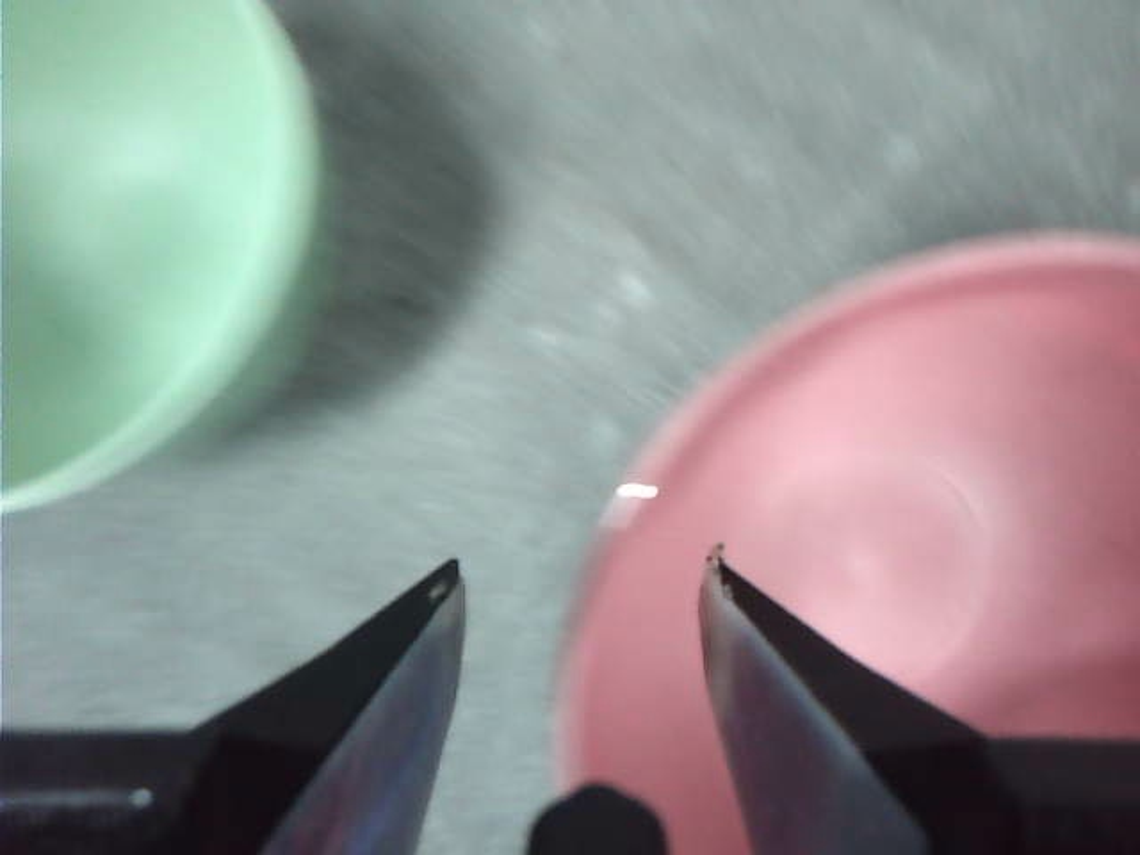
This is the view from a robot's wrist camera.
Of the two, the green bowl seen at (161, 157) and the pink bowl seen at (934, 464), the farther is the green bowl.
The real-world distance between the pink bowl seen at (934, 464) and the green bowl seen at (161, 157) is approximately 24.2 cm.
